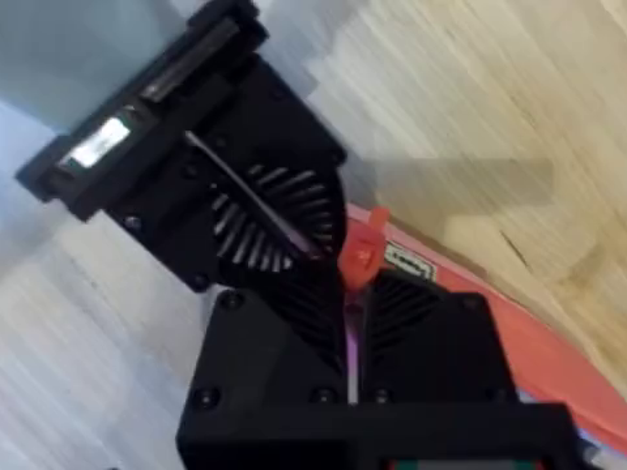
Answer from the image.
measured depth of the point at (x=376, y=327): 16.2 centimetres.
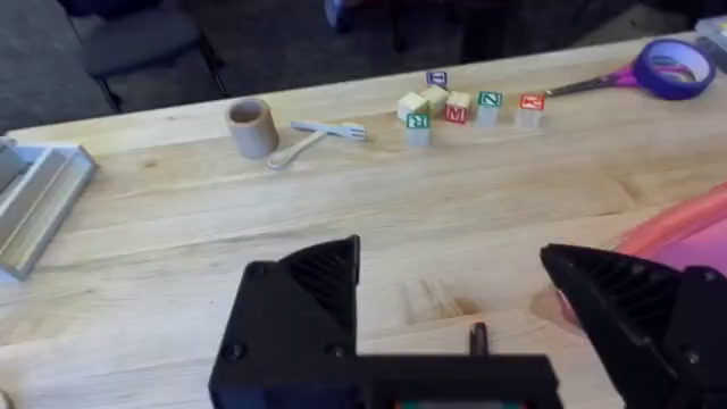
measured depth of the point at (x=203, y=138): 60.3 centimetres.
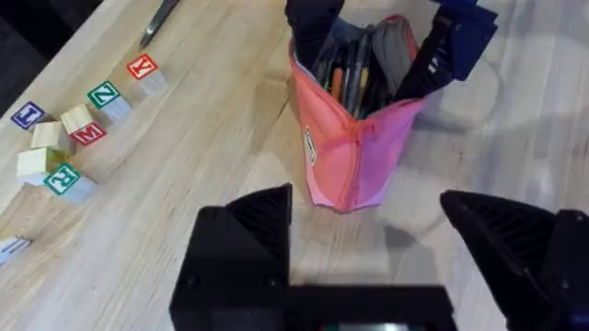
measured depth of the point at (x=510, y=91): 40.7 centimetres.
